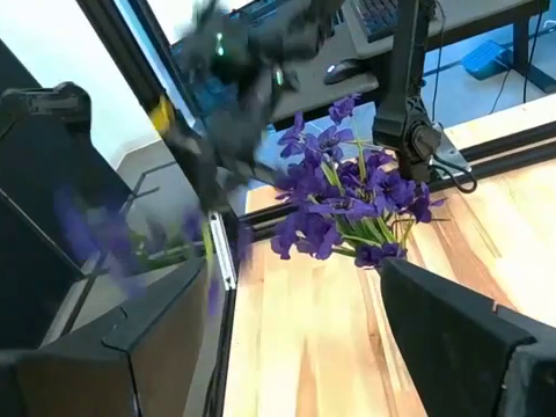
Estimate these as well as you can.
1. Assess if point 50,300 is at a larger distance from the camera than point 116,143. Return a boolean.
false
2. Which is farther away in this picture, point 437,163 or point 35,139?
point 35,139
3. At what distance from the camera does point 114,190 appear (metres)?
3.01
4. Depth to point 21,212, please. In metres, please.
2.15
5. What's the range from the camera to point 99,132 (metres)?
3.43
6. Work out how far point 99,132 is from point 116,143. In metres, please.
0.23
